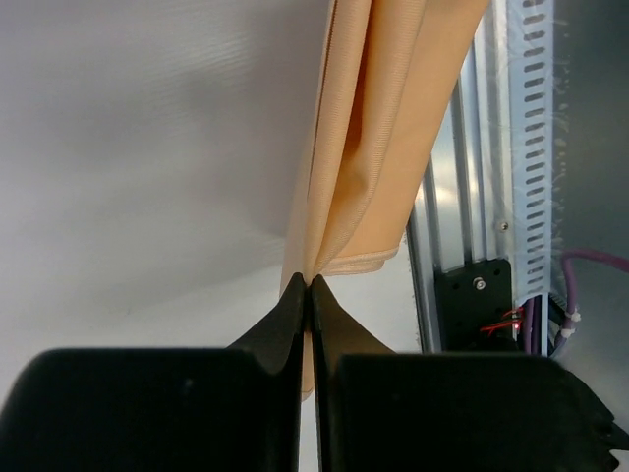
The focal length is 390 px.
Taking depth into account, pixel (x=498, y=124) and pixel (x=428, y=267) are 127 millimetres apart.
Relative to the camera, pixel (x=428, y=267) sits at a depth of 330 millimetres.
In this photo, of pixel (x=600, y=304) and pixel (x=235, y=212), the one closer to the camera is pixel (x=235, y=212).
